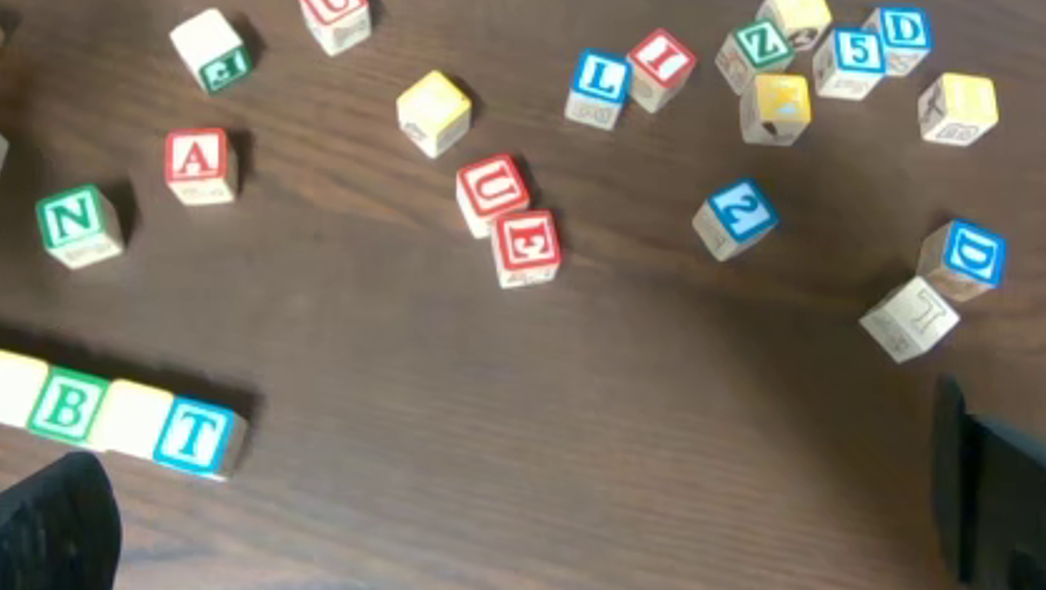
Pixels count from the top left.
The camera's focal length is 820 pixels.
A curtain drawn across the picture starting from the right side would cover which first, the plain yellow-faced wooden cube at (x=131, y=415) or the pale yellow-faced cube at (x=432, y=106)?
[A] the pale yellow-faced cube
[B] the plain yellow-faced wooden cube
[A] the pale yellow-faced cube
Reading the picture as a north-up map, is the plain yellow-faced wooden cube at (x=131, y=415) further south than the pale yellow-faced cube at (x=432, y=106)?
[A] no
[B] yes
[B] yes
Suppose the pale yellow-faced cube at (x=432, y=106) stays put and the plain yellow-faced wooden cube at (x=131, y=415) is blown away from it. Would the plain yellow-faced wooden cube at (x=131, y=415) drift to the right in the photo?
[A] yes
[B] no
[B] no
